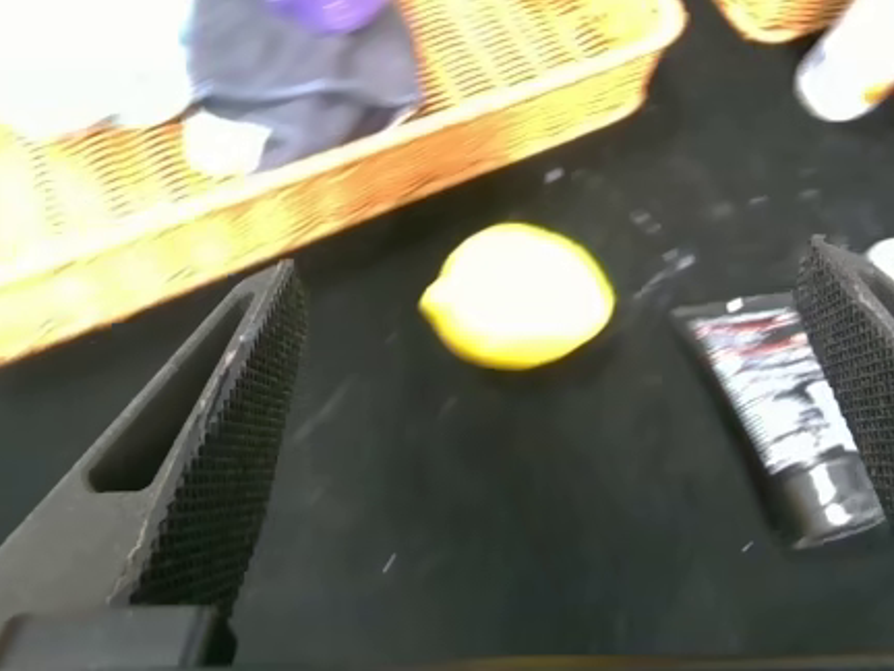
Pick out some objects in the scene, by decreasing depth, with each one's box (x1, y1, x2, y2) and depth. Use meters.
black clear tube: [673, 294, 884, 547]; 0.345 m
white plastic object: [182, 112, 271, 176]; 0.332 m
yellow lemon: [418, 224, 615, 371]; 0.303 m

